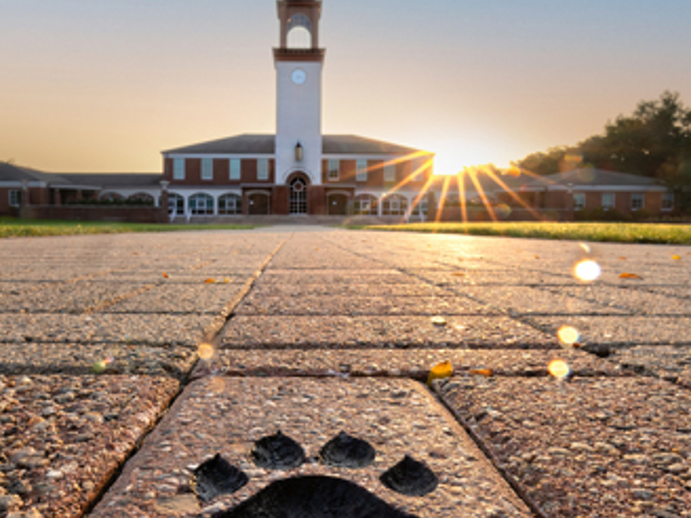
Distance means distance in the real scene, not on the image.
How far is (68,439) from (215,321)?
1111 millimetres

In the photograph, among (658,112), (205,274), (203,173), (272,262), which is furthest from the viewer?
(658,112)

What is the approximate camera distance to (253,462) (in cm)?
84

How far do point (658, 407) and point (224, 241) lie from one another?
8931mm

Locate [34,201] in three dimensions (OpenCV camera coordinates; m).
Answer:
(-22.24, -4.14, 41.12)

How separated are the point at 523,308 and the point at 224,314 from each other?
1184mm

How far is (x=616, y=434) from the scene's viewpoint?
38.5 inches

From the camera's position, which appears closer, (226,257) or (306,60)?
(226,257)

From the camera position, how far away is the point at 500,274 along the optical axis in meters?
3.95

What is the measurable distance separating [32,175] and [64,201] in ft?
10.2

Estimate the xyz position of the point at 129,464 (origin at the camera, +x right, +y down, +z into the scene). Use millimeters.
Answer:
(-309, 293, 834)

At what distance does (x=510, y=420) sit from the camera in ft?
3.41

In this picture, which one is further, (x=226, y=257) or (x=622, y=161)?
(x=622, y=161)

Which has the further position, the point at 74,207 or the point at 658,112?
the point at 658,112

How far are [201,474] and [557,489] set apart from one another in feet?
1.54

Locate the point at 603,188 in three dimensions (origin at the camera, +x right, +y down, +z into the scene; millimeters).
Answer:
(18252, -5029, 42474)

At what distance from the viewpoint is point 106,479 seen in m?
0.80

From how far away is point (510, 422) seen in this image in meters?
1.03

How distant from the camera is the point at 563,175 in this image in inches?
1772

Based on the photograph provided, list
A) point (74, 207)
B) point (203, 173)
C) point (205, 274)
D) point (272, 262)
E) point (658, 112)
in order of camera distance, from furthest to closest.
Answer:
point (658, 112) > point (203, 173) > point (74, 207) > point (272, 262) > point (205, 274)

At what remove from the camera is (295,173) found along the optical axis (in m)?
35.9

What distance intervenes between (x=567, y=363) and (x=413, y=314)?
798 millimetres

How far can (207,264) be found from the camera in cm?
472
